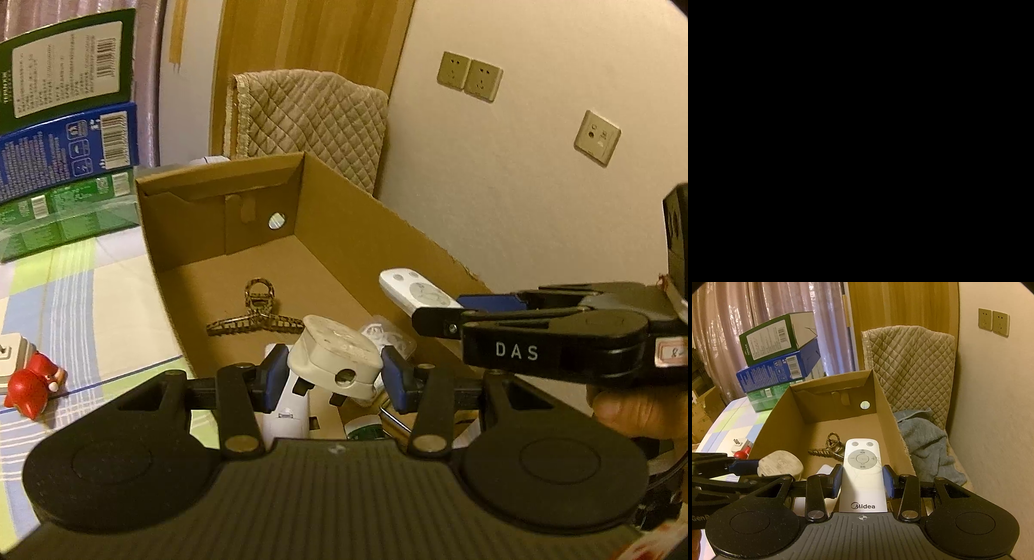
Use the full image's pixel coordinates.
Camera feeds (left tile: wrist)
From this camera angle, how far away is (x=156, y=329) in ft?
0.979

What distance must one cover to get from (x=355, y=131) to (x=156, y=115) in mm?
942

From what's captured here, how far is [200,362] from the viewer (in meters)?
0.280

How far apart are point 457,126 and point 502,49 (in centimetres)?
23.5

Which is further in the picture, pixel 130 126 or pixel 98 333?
pixel 130 126

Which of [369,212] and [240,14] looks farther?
[240,14]

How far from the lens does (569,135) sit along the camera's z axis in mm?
482

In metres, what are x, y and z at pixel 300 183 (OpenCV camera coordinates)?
(-0.048, -0.117, 0.405)

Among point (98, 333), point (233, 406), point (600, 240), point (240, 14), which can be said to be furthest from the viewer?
point (600, 240)

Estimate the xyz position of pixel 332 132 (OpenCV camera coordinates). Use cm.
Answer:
(-0.9, -33.1, 69.9)

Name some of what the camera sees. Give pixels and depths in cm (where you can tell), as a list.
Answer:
- grey-white plug adapter (335, 358): 13.2 cm
- checked tablecloth (85, 310): 28.7 cm
- white plug (10, 352)

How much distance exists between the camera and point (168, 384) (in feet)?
0.268

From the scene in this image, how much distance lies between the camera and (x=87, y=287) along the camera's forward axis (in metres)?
0.310

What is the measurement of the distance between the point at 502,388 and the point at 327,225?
330mm

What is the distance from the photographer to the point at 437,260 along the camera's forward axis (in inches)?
10.57

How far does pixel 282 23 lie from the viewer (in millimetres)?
506

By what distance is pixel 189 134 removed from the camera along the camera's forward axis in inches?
29.04

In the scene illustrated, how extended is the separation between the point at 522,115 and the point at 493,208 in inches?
9.07
